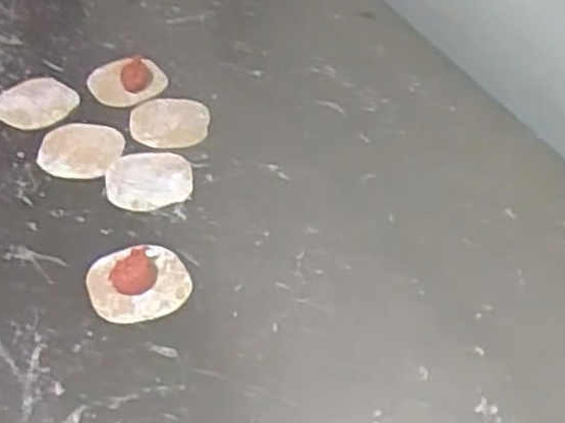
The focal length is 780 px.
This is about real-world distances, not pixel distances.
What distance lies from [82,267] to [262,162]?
0.21 m

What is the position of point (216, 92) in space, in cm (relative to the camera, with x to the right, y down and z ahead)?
(-7.4, -13.4, 87.7)

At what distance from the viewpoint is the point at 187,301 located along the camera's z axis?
65.4 centimetres

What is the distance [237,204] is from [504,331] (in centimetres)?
26.7

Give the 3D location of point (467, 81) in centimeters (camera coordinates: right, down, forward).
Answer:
(21.2, -14.8, 89.6)

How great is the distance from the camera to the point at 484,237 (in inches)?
28.05

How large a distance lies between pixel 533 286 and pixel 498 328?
0.192 ft

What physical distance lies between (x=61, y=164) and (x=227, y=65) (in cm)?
24.8

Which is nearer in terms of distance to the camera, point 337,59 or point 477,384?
point 477,384

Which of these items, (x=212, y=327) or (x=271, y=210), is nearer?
(x=212, y=327)

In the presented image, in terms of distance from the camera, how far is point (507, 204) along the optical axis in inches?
29.00

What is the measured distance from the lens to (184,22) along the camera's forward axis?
963mm

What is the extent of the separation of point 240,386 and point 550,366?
9.55 inches

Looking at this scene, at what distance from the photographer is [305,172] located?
0.78 metres

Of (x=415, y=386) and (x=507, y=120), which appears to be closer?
(x=415, y=386)

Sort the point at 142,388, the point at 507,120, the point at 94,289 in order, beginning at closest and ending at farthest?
the point at 142,388 → the point at 94,289 → the point at 507,120

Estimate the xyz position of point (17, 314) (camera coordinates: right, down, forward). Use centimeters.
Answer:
(-22.1, 8.6, 64.9)

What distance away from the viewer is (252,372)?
0.61 m

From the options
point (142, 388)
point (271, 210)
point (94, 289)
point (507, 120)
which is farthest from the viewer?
point (507, 120)

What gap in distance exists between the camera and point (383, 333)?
63.6 centimetres

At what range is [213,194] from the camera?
749 millimetres

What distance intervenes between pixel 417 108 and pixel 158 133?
0.28m

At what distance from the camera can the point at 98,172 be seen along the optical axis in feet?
2.52
